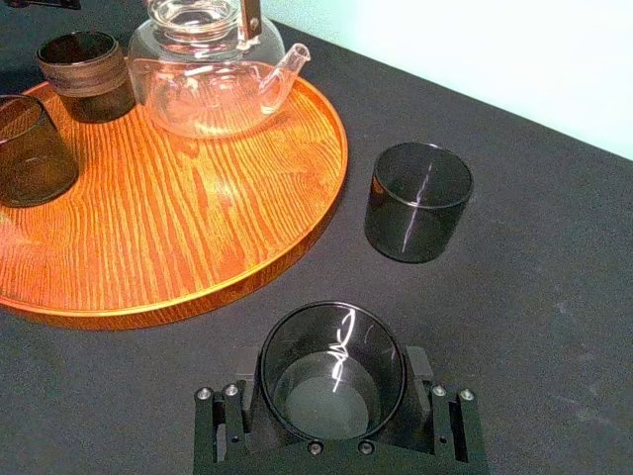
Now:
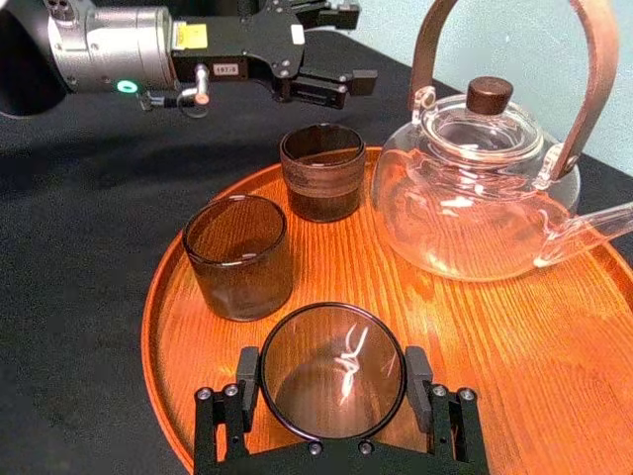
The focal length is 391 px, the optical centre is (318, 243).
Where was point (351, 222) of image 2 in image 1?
[129, 117]
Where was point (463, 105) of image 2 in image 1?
out of view
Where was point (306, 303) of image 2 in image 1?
[92, 181]
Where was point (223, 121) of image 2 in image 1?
out of view
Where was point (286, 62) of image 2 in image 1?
out of view
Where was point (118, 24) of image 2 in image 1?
out of view
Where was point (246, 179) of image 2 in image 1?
hidden
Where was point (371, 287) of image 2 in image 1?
[148, 159]
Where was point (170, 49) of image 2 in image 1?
out of view
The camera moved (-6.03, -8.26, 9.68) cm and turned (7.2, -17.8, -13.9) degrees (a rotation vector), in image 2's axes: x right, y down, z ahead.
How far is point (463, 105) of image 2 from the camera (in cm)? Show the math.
In image 1: out of view, so can't triangulate
Depth by eye: about 26.6 cm
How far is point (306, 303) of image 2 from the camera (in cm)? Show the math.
In image 1: (92, 181)
Lens distortion: small
Corrected for the turn = (92, 181) rotated by (-7.2, 17.8, 13.9) degrees = (247, 202)
Disparity in y = 202 - 303 = -101 px
Pixels from centre = 202 - 243 = -41 px
Depth = (focal length * move down - pixels from centre * move ahead) / disparity = (391 * (-8.26) - (-41) * 9.68) / (-101) = (-3229.66 - (-396.88)) / (-101) = -2832.78 / (-101) = 28.0 cm
